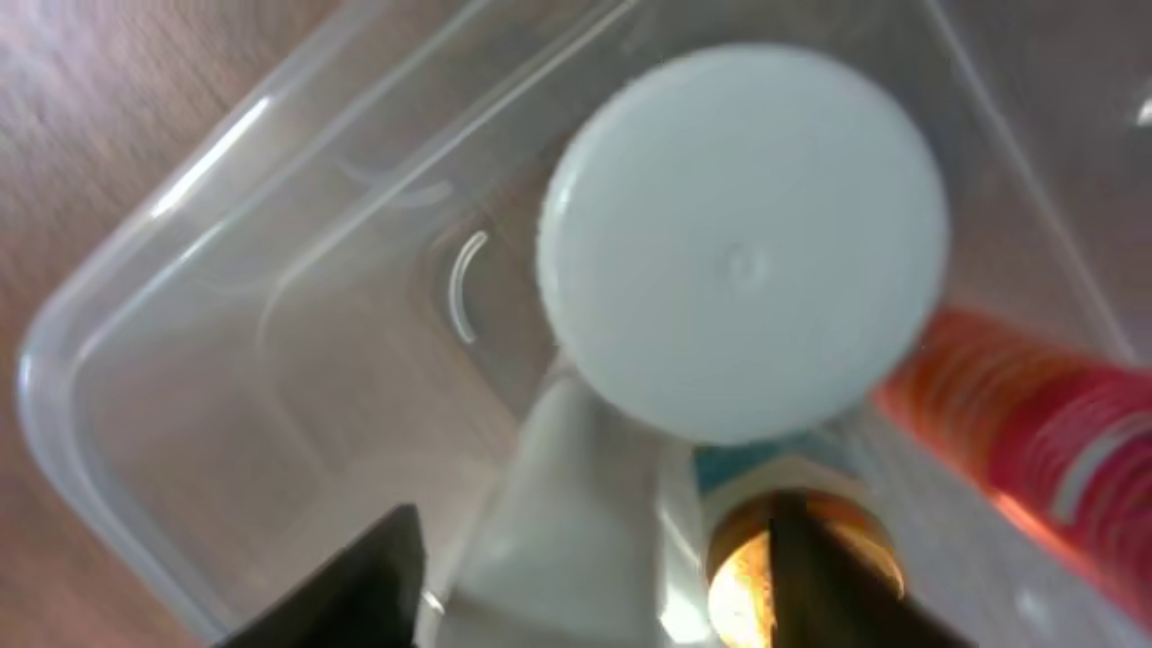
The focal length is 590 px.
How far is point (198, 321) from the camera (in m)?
0.177
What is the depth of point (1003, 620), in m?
0.178
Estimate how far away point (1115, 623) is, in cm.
17.4
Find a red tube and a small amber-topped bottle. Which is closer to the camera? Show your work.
Red tube: at (1026, 432), depth: about 8.1 cm
Small amber-topped bottle: at (740, 589), depth: about 11.9 cm
Compare the depths: 8.1 < 11.9
Closer: red tube
